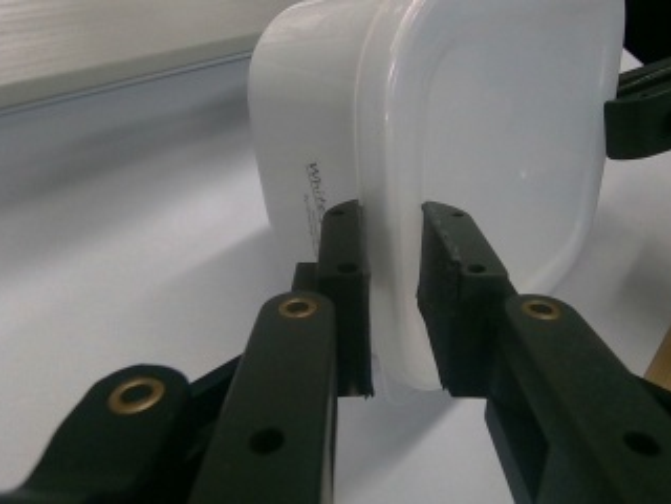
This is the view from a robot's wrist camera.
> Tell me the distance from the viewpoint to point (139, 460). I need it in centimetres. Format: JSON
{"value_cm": 5.1}
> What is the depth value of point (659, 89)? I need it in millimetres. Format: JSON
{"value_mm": 150}
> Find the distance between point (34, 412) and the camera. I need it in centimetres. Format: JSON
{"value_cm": 13.5}
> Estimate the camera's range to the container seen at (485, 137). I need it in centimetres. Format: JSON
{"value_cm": 14.6}
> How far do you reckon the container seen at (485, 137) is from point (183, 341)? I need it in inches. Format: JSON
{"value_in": 4.8}
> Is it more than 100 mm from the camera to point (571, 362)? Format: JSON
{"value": false}
